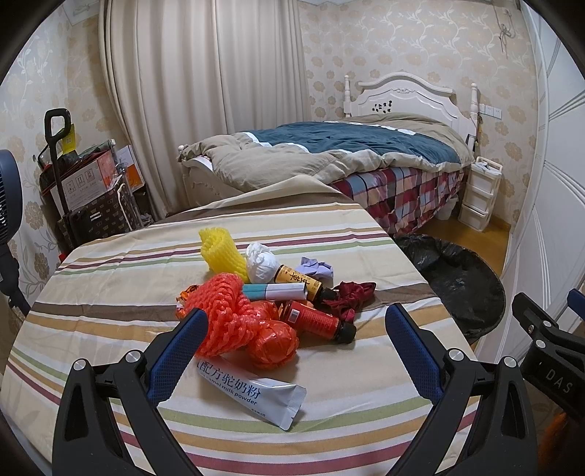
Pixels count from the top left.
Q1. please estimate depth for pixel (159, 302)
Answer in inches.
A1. 10.3 in

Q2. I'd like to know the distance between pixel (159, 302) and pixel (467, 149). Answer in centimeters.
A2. 208.7 cm

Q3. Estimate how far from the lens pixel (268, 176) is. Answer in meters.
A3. 0.575 m

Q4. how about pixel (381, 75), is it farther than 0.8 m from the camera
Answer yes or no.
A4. yes

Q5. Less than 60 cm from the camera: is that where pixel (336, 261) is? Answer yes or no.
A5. yes

